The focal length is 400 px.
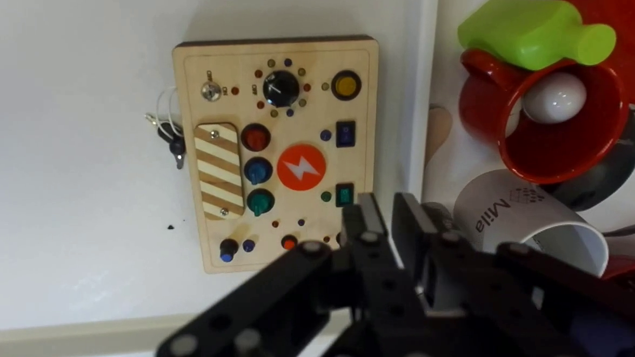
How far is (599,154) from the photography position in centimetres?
28.6

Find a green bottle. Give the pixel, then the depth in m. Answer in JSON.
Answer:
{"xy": [522, 34], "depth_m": 0.249}

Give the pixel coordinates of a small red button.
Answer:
[289, 242]

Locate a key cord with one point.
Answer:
[174, 136]

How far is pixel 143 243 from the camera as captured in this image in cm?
36.5

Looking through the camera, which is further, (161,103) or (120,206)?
(120,206)

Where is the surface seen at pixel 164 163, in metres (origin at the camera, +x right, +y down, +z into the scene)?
(-0.130, -0.012, 0.336)

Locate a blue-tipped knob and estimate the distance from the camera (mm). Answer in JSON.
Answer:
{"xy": [228, 251], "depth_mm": 330}

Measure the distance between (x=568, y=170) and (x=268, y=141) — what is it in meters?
0.22

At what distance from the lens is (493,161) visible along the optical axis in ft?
1.24

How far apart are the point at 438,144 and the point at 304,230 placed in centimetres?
14.4

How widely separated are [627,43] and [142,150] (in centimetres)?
41.2

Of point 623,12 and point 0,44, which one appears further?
point 623,12

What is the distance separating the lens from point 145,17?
0.948ft

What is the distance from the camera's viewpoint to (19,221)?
34.2 cm

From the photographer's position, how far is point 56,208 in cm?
34.0

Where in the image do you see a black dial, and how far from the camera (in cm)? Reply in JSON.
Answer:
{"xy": [280, 88], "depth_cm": 28.5}

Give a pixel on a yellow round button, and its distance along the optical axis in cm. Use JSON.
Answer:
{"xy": [346, 85], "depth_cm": 29.8}

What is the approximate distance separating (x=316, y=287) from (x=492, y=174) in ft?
1.03

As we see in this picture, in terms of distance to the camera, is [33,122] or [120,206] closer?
[33,122]

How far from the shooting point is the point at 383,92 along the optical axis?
0.34 m

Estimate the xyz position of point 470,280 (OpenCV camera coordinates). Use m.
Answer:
(0.039, 0.026, 0.101)

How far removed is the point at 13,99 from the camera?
0.30 m
